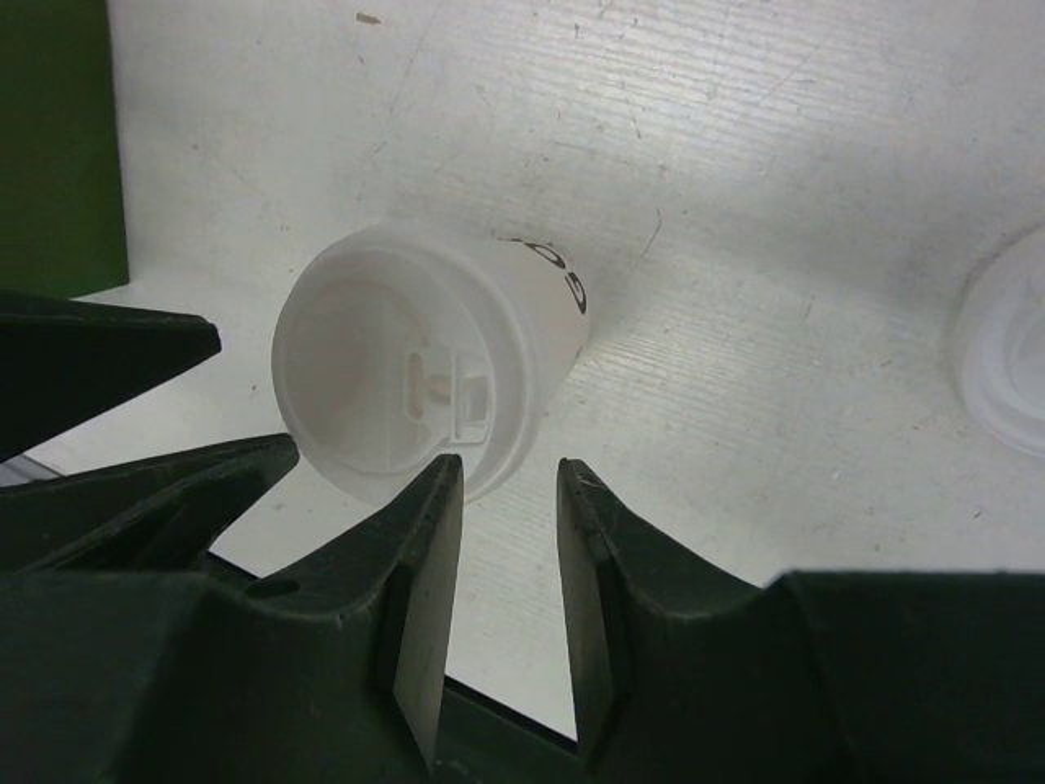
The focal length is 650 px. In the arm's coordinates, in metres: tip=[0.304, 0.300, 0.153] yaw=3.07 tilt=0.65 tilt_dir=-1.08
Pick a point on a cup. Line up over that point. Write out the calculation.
Cup: pixel (426, 342)
Spot straight below the gripper: (639, 329)
Error right in the image ≈ -0.036 m
Error up in the image ≈ 0.021 m (measured parallel to the ground, though from here the point appears below the landing spot)
Image right, in the arm's axes = (cos(yaw), sin(yaw)) = (cos(3.07), sin(3.07)) = (-0.997, 0.072)
Image up, in the arm's axes = (-sin(yaw), cos(yaw)) = (-0.072, -0.997)
Move = error right × image right + error up × image up = -0.036 × (-0.997, 0.072) + 0.021 × (-0.072, -0.997) = (0.034, -0.024) m
Goal = tip + move = (0.304, 0.300) + (0.034, -0.024) = (0.338, 0.276) m
Distance to move = √(0.034² + (-0.024)²) = 0.042 m
Lined up to begin with (within 0.02 m)? 0.042 ≥ 0.02, so no
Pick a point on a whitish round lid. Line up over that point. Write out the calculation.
Whitish round lid: pixel (1000, 350)
Spot straight below the gripper: (639, 329)
Error right in the image ≈ 0.128 m
Error up in the image ≈ 0.009 m (measured parallel to the ground, though from here the point appears below the landing spot)
Image right, in the arm's axes = (cos(yaw), sin(yaw)) = (cos(3.07), sin(3.07)) = (-0.997, 0.072)
Image up, in the arm's axes = (-sin(yaw), cos(yaw)) = (-0.072, -0.997)
Move = error right × image right + error up × image up = 0.128 × (-0.997, 0.072) + 0.009 × (-0.072, -0.997) = (-0.128, 0.000) m
Goal = tip + move = (0.304, 0.300) + (-0.128, 0.000) = (0.176, 0.300) m
Distance to move = √((-0.128)² + 0.000²) = 0.128 m
Lined up to begin with (within 0.02 m)? 0.128 ≥ 0.02, so no
